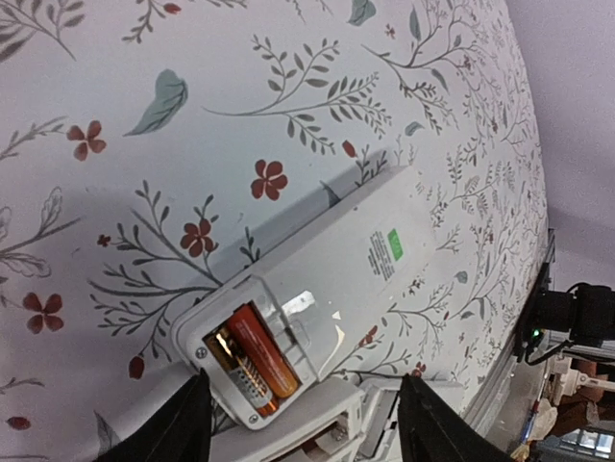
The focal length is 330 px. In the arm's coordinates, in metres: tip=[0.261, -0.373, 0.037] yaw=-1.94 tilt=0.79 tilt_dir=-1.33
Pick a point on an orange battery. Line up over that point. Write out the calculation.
Orange battery: pixel (244, 324)
Where the gripper would land: (269, 370)
Offset right in the picture ≈ -0.009 m
Offset up in the picture ≈ 0.019 m
Picture right, in the arm's axes = (cos(yaw), sin(yaw)) = (cos(-1.94), sin(-1.94)) = (-0.361, -0.933)
Picture up, in the arm's axes = (-sin(yaw), cos(yaw)) = (0.933, -0.361)
Move = offset right × picture right + offset up × picture up = -0.009 × (-0.361, -0.933) + 0.019 × (0.933, -0.361) = (0.021, 0.002) m
Goal = tip + move = (0.261, -0.373) + (0.021, 0.002) = (0.282, -0.371) m
Distance to move = √(0.021² + 0.002²) = 0.021 m
Lined up before moving (within 0.02 m)? 0.021 ≥ 0.02, so no
